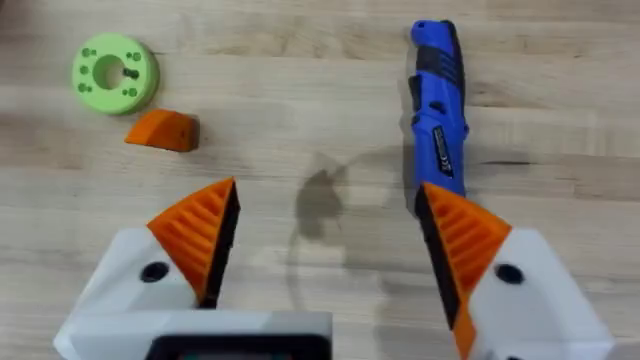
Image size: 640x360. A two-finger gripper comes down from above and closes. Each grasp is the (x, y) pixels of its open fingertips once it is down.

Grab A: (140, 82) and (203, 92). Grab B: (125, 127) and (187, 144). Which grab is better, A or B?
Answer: B

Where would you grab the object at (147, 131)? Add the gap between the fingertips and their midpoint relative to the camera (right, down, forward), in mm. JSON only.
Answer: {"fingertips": [[151, 156], [166, 104]], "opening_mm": 52, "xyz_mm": [-160, -43, 352]}

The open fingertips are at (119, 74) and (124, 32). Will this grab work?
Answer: Yes

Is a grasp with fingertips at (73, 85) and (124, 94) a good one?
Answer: No

